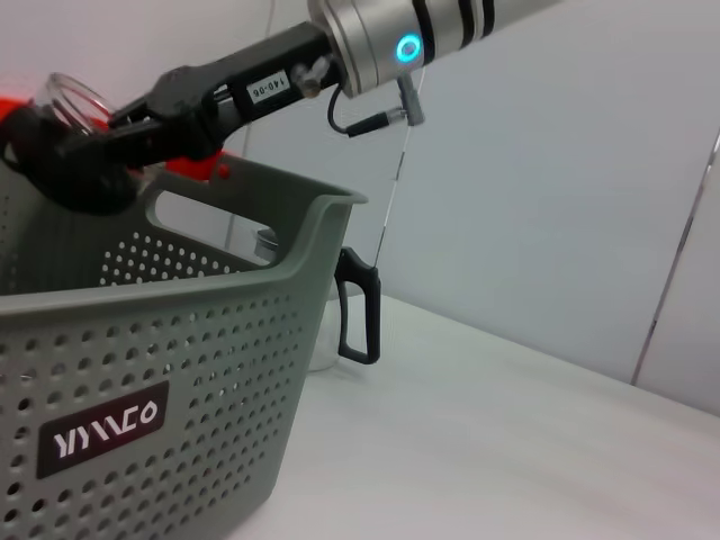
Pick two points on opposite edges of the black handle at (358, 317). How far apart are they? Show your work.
Physical span ≈ 10.2 cm
Endpoints: (358, 257), (358, 362)
Apparent span = 362 − 257 = 105 px
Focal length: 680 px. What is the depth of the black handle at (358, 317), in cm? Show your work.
Distance from the camera = focal length × physical span / apparent span = 680 × 10.2 / 105 = 66.1 cm
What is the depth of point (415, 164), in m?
0.99
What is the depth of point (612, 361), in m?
0.90
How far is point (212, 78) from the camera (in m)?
0.41
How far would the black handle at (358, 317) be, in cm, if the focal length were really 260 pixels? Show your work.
Distance from the camera = focal length × physical span / apparent span = 260 × 10.2 / 105 = 25.3 cm
